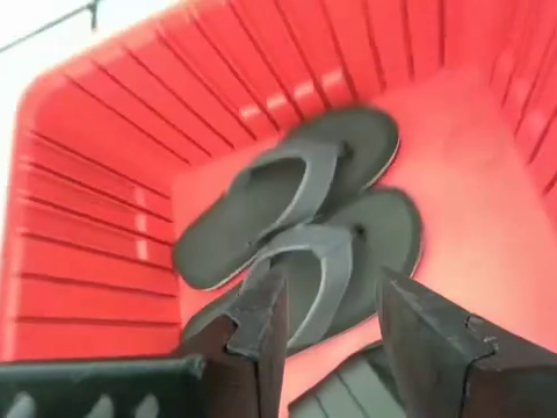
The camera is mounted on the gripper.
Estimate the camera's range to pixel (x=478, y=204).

13.5 in

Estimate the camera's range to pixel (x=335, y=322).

13.1 in

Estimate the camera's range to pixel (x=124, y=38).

12.3 in

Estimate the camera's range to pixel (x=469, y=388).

2.3 in

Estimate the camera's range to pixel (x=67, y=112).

14.0 in

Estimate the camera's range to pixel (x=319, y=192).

13.9 in

